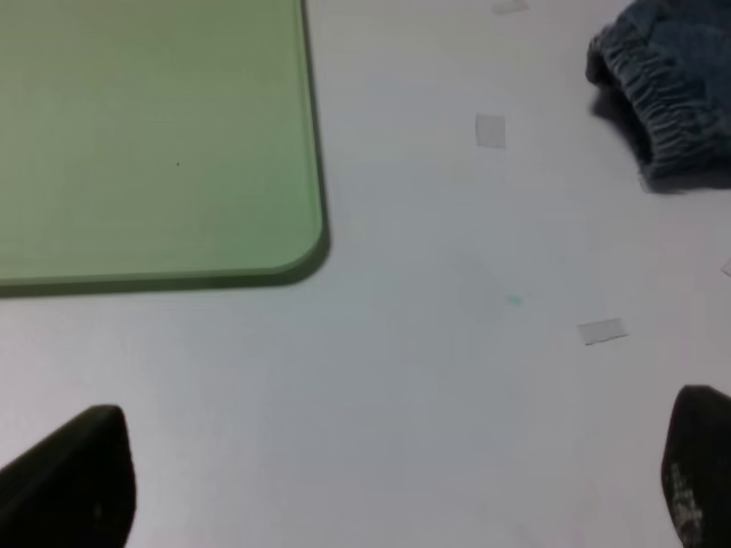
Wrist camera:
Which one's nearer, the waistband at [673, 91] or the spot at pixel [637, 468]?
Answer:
spot at pixel [637, 468]
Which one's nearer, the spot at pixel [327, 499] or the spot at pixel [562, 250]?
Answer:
spot at pixel [327, 499]
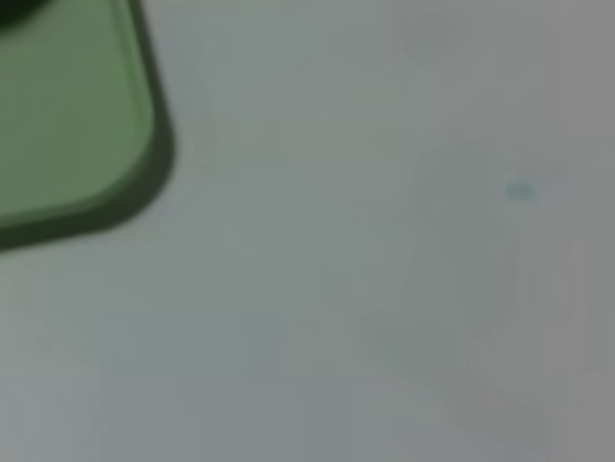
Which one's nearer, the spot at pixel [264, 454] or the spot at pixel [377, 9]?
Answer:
spot at pixel [264, 454]
